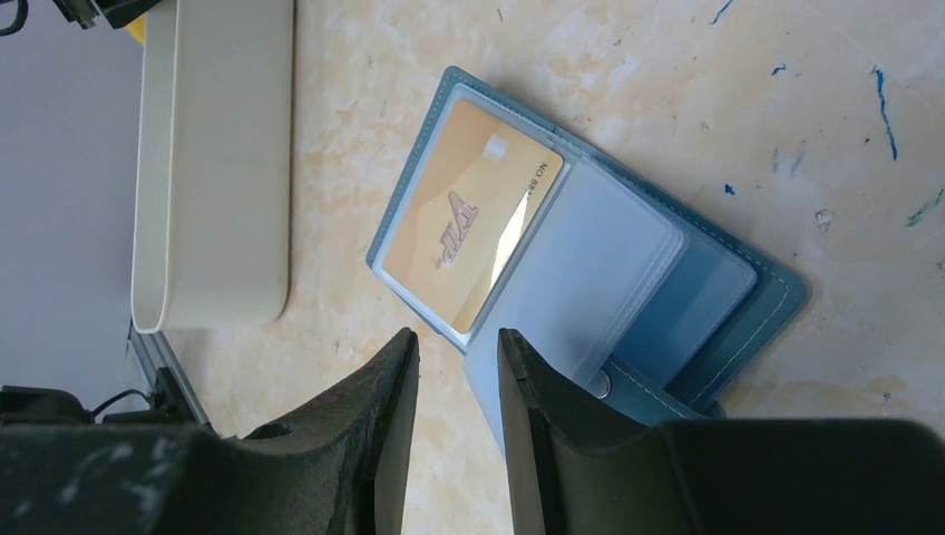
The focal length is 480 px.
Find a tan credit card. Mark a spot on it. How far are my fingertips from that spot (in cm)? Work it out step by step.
Where the fingertips would meet: at (459, 337), depth ≈ 14.9 cm
Tan credit card: at (490, 172), depth ≈ 19.3 cm
Forward = object depth − fingertip depth = 19.3 − 14.9 = 4.4 cm
Right of the fingertips ≈ 1.1 cm
Down from the fingertips ≈ -6.0 cm
Distance = √(forward² + right² + down²) = √(4.4² + 1.1² + (-6.0)²) = 7.5 cm
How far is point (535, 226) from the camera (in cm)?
18.6
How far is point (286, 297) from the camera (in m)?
0.349
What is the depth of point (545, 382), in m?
0.098
